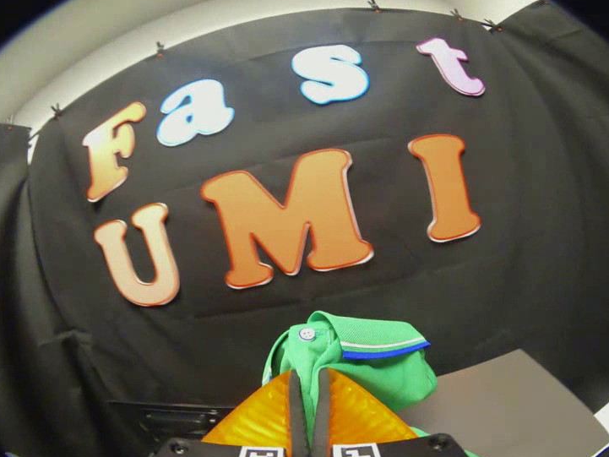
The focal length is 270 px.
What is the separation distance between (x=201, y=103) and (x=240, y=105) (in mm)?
127

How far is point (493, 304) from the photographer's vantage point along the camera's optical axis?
623mm

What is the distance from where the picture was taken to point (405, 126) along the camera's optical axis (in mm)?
621

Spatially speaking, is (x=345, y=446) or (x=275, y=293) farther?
(x=275, y=293)

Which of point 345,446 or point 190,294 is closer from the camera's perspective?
point 345,446

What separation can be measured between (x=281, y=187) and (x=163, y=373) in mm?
805

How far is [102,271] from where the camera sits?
2.327 ft

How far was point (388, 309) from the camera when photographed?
2.127 ft

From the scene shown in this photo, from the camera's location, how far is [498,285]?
620 mm

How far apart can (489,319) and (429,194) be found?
18.40 inches

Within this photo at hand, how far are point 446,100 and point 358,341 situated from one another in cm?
78.2

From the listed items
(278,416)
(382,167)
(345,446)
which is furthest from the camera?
(382,167)

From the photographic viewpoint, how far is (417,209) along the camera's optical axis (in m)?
0.626

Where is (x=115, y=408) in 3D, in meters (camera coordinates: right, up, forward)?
(-0.446, -0.452, 0.359)

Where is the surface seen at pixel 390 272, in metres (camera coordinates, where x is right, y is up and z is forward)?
(0.213, -0.121, 0.640)

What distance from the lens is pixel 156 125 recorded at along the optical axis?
68.2 cm

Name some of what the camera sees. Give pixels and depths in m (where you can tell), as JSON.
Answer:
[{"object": "flat grey panel", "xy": [513, 432]}, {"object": "green polo shirt", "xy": [365, 360], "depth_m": 0.127}]

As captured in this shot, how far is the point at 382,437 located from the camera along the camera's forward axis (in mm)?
63
